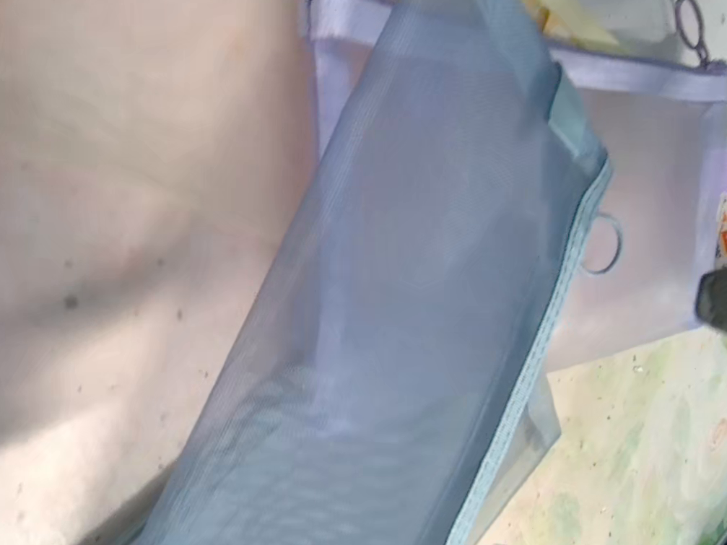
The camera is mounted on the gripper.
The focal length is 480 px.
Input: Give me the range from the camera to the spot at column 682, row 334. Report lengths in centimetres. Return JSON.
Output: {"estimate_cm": 31.7}
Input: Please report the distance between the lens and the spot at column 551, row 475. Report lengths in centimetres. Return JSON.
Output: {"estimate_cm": 25.4}
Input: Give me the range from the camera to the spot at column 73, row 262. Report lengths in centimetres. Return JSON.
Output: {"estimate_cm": 10.4}
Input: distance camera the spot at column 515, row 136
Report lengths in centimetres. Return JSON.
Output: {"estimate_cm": 17.7}
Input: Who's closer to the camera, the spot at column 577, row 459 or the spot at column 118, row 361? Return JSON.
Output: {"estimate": "spot at column 118, row 361"}
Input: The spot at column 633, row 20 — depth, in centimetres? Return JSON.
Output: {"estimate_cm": 21.9}
